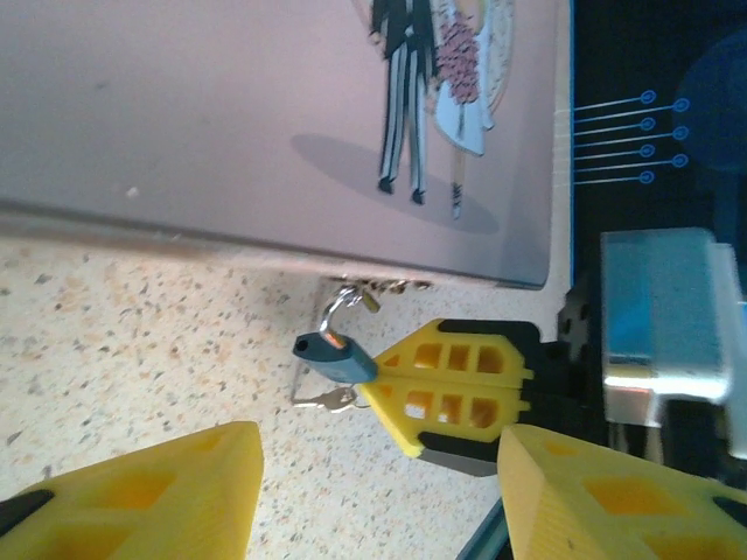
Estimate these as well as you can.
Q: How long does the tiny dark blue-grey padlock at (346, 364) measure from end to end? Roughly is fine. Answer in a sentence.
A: The object referred to as the tiny dark blue-grey padlock at (346, 364) is roughly 3 cm long.
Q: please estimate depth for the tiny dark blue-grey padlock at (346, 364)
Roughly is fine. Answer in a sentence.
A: Looking through the camera, the tiny dark blue-grey padlock at (346, 364) is about 16 cm away.
